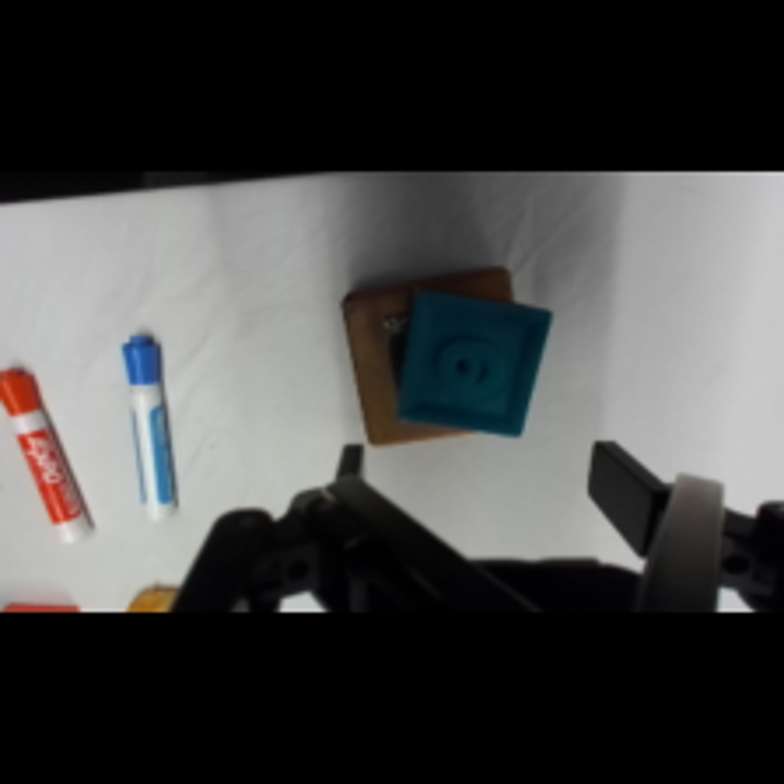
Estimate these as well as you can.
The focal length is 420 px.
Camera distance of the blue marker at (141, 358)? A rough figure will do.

256 mm.

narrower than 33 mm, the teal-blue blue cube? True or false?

False.

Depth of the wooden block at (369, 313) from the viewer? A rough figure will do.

219 mm.

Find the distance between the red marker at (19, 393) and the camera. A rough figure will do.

267 mm.

